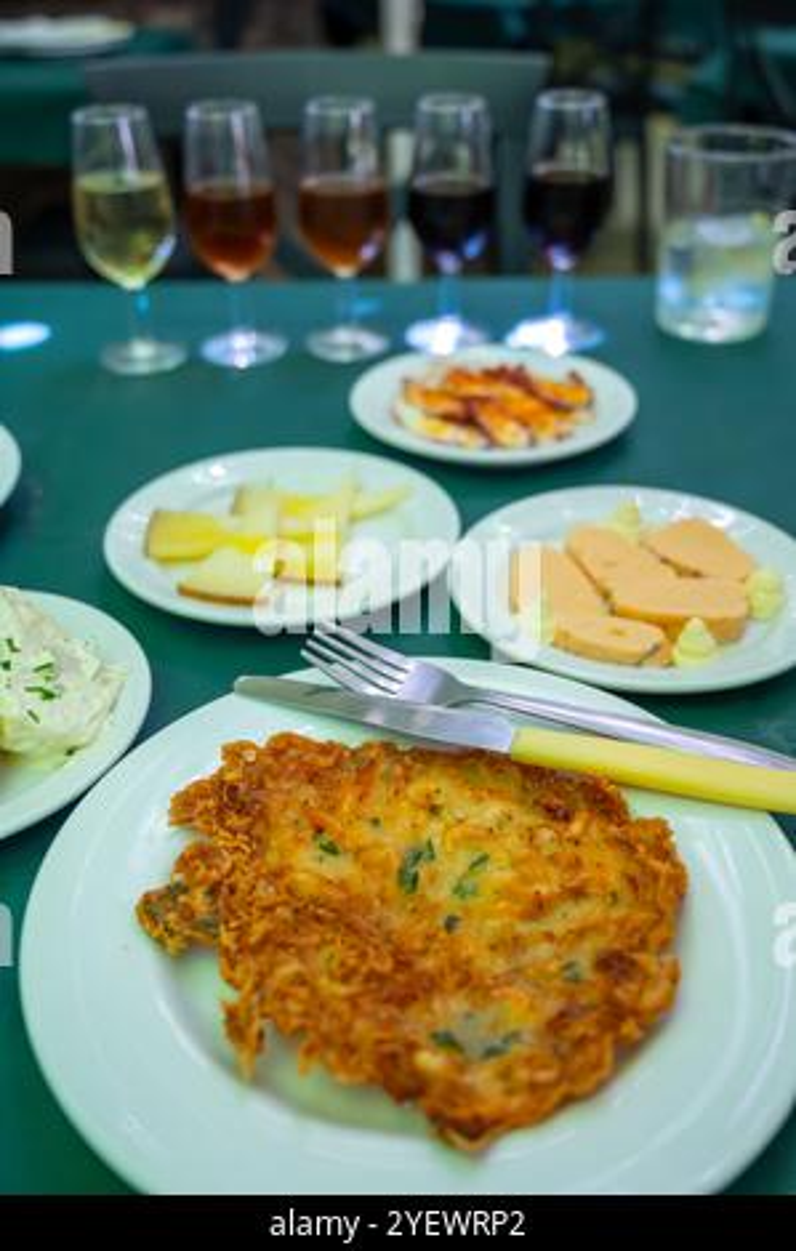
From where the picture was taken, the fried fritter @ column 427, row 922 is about 614 mm away.
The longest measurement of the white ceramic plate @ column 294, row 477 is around 159 mm.
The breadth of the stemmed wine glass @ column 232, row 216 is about 48 mm.
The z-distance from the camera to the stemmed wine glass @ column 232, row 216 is 984 mm.
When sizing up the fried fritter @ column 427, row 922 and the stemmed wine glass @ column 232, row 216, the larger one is the fried fritter.
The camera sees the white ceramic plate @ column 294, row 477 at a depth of 867 mm.
